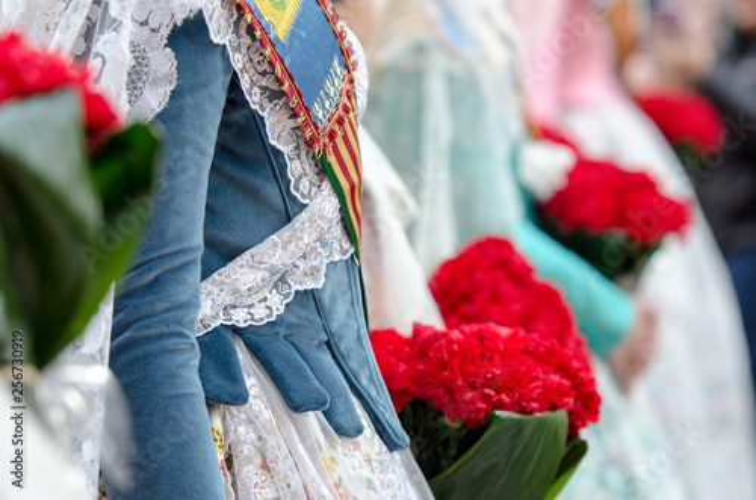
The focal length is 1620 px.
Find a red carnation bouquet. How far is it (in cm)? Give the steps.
Pixel: (608, 213)
Edges: (526, 183), (661, 240)
Size in pixels = √((661 - 526)² + (240 - 183)²) = 147 px
True size ≈ 22.0 cm
Depth = focal length · true size / size in pixels = 1620 · 22.0 / 147 = 242.4 cm
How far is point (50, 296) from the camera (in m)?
1.245
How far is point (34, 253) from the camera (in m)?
1.237
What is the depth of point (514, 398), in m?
1.676
